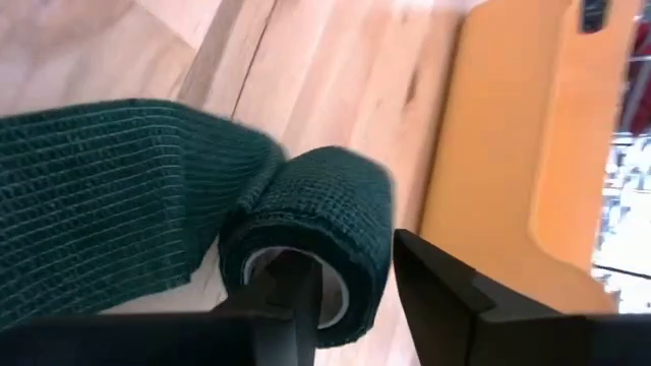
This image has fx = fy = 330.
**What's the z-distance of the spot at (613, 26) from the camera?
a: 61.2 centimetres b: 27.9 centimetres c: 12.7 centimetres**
b

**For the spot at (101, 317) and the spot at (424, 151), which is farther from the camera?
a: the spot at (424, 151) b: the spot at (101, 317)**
a

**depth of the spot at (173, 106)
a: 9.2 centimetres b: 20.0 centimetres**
a

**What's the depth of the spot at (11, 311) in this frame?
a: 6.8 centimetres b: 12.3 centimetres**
a

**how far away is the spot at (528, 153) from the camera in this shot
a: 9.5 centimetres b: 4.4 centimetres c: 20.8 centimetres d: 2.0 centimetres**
c

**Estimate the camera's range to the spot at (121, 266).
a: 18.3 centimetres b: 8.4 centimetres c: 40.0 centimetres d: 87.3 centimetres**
b

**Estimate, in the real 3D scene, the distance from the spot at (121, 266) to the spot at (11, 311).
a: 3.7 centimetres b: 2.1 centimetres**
b

